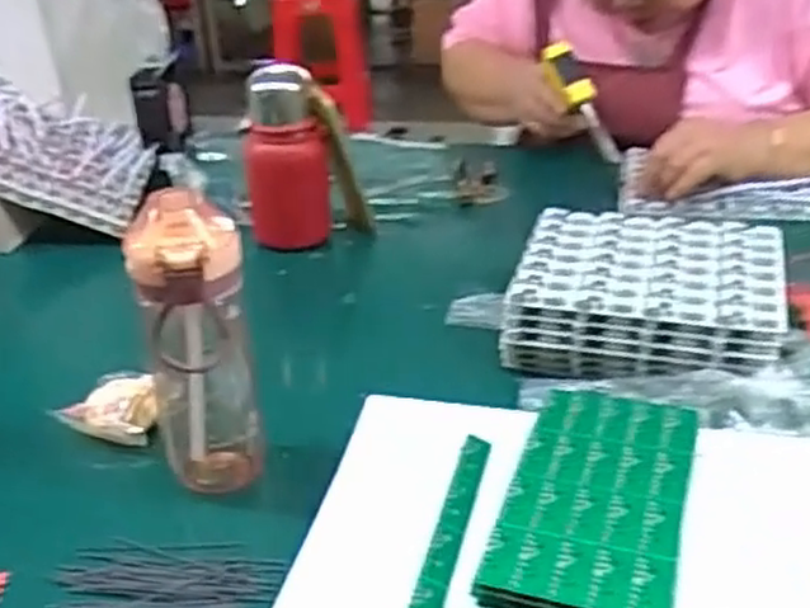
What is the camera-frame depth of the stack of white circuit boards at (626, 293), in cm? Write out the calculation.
Edge pixels: (504, 296), (790, 317)
Actual size parallel to the image plane: about 25.1 cm
Size in pixels = sqrt((790 - 504)^2 + (317 - 296)^2) = 287 px
Focal length: about 920 px
Distance from the camera = focal length * actual size / size in pixels = 920 * 25.1 / 287 = 80.5 cm
